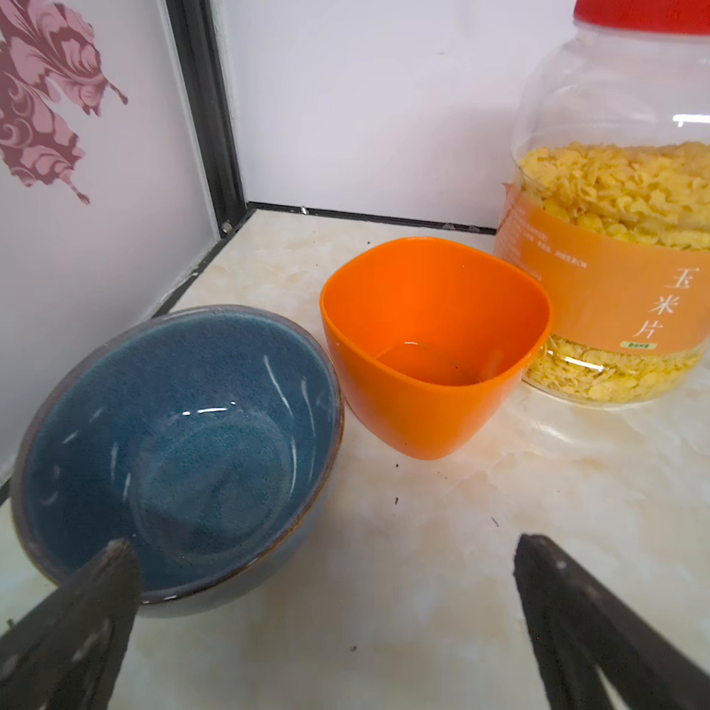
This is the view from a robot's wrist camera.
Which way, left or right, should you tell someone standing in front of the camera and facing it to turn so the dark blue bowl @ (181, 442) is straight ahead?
Right.

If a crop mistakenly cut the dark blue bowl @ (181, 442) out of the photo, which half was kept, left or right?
Right.

